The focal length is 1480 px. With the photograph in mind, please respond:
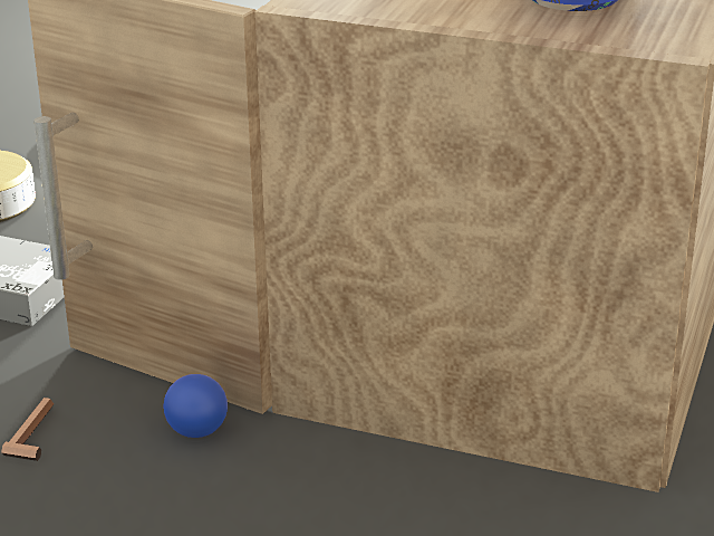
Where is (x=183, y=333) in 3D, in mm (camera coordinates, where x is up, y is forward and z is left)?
(-45, 1028, 120)

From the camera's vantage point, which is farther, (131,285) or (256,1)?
(256,1)

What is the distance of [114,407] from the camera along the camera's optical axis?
1036 millimetres

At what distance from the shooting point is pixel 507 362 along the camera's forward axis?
37.04 inches

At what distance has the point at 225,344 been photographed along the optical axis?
101.1 centimetres

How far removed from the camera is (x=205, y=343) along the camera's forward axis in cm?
102.1

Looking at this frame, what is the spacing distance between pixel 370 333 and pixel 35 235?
0.411m

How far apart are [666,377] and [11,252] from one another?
1.772 ft

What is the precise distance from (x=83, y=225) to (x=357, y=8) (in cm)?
27.0

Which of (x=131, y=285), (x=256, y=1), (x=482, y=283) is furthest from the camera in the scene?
(x=256, y=1)

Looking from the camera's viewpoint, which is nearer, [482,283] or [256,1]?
[482,283]

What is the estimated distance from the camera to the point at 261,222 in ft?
3.141

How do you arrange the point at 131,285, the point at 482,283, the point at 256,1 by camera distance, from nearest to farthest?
the point at 482,283, the point at 131,285, the point at 256,1

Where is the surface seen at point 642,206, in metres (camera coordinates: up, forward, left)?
(0.036, 0.857, -0.165)

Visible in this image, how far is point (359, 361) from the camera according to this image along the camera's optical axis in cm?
98.1

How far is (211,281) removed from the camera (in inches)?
39.05

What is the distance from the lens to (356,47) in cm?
87.3

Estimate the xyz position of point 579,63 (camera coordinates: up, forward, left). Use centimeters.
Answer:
(11.5, 82.9, -12.5)

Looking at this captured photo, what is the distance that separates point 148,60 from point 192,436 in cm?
25.0

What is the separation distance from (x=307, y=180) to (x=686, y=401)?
0.990 ft

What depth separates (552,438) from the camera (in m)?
0.956

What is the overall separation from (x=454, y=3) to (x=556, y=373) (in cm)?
23.9

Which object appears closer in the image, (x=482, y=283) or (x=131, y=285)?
(x=482, y=283)
